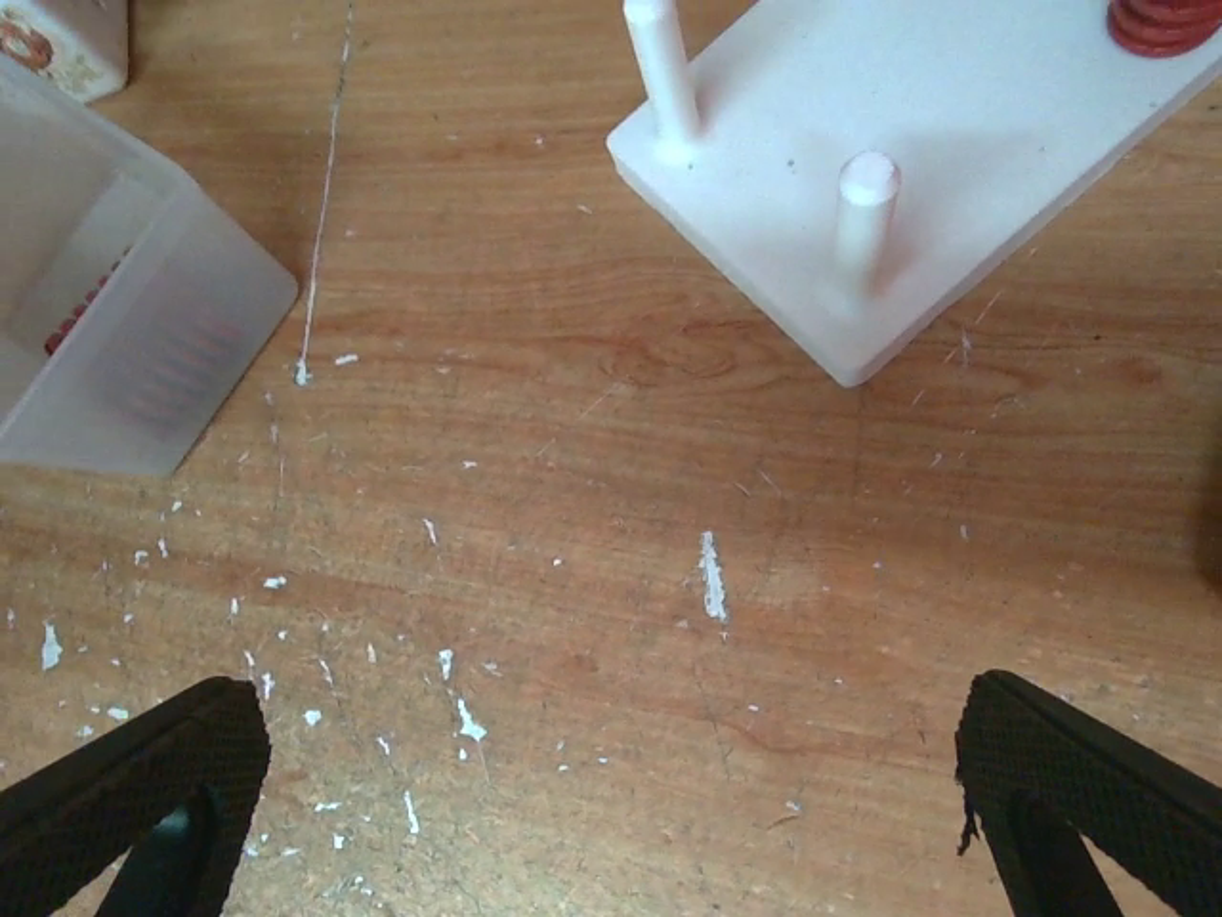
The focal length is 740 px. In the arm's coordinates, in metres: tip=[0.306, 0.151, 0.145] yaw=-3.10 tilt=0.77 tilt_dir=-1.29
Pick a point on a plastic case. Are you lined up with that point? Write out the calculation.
Plastic case: at (142, 300)
Spot straight below the gripper: (719, 685)
Gap right in the image ≈ -0.167 m
Gap up in the image ≈ 0.115 m
Image right, in the arm's axes = (cos(yaw), sin(yaw)) = (cos(-3.10), sin(-3.10)) = (-0.999, -0.042)
Image up, in the arm's axes = (-sin(yaw), cos(yaw)) = (0.042, -0.999)
Move = gap right · image right + gap up · image up = -0.167 · (-0.999, -0.042) + 0.115 · (0.042, -0.999) = (0.172, -0.108) m
Target = tip + move = (0.306, 0.151) + (0.172, -0.108) = (0.478, 0.043) m
Distance to move = √(0.172² + (-0.108)²) = 0.203 m
Lined up (within 0.02 m)? 0.203 ≥ 0.02, so no
